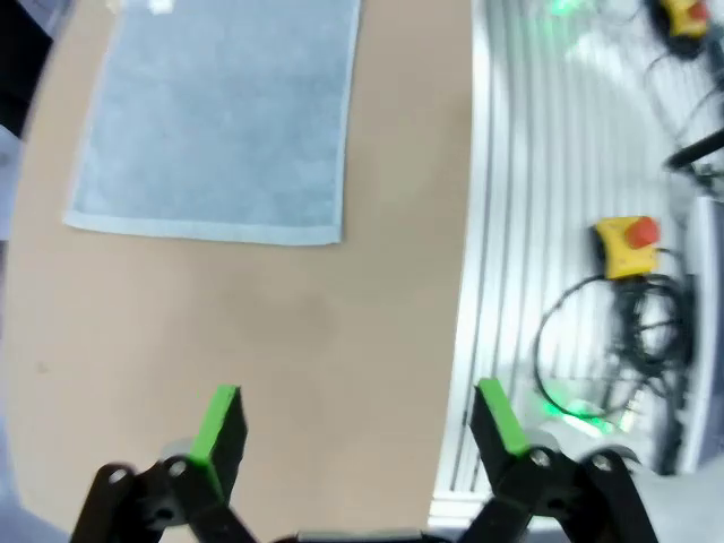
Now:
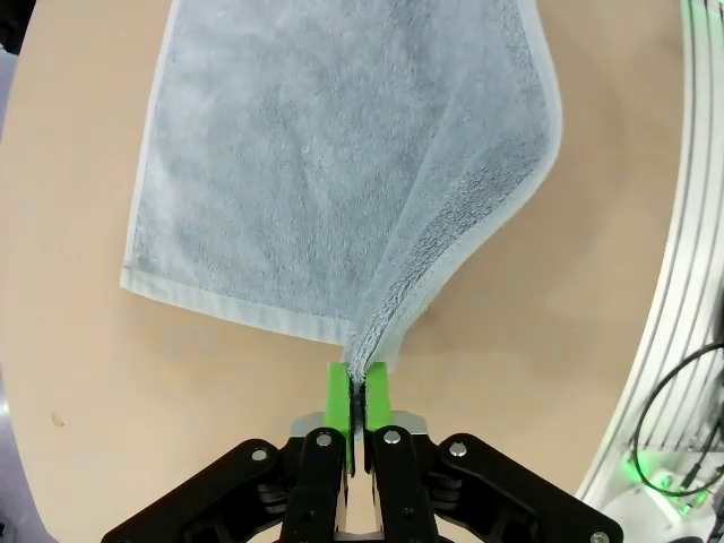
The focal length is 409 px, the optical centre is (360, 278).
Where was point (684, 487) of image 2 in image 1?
[602, 409]
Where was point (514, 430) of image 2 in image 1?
[378, 310]
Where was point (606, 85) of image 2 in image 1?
[410, 75]
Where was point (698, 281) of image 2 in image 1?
[558, 224]
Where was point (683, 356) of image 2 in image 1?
[563, 290]
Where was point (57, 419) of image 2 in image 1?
[42, 364]
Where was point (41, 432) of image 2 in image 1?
[26, 384]
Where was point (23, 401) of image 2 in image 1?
[14, 357]
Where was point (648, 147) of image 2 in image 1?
[445, 106]
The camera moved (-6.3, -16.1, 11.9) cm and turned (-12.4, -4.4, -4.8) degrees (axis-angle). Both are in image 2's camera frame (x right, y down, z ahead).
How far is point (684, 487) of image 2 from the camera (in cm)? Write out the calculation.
In image 1: (602, 409)
Lens distortion: too large to triangulate
Depth by eye ≈ 34.8 cm
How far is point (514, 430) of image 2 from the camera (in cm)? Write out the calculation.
In image 1: (378, 310)
Lens distortion: too large to triangulate
Depth by eye ≈ 26.8 cm
